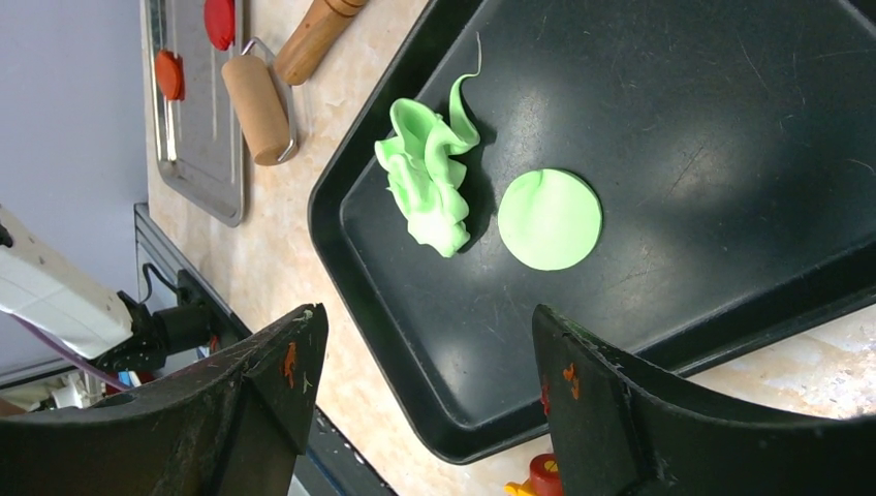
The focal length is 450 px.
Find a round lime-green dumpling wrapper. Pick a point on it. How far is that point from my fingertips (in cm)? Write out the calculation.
Where the fingertips would meet: pixel (426, 312), depth ≈ 14.9 cm
Round lime-green dumpling wrapper: pixel (549, 207), depth ≈ 25.1 cm
Forward = object depth - fingertip depth = 25.1 - 14.9 = 10.2 cm
Right of the fingertips ≈ 6.6 cm
Down from the fingertips ≈ -4.5 cm
Total distance = sqrt(forward^2 + right^2 + down^2) = sqrt(10.2^2 + 6.6^2 + (-4.5)^2) = 13.0 cm
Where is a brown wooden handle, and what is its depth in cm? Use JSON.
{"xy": [314, 31], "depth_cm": 33.1}
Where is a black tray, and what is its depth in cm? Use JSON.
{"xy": [697, 102], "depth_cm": 19.9}
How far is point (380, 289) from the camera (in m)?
0.371
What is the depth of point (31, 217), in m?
0.677
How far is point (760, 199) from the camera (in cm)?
19.0
